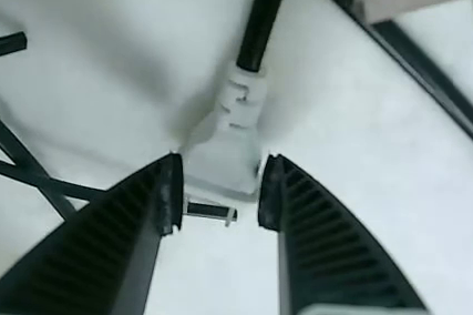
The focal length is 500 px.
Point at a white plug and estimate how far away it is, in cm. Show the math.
Position in the image: (220, 152)
Opposite edges: (192, 129), (259, 139)
Size in the image = √((259 - 192)² + (139 - 129)²) = 68 px
Actual size ≈ 1.7 cm
Distance = focal length × actual size / size in the image = 500 × 1.7 / 68 = 12.5 cm
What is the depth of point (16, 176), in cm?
14.3
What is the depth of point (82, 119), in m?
0.141
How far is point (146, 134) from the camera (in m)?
0.140
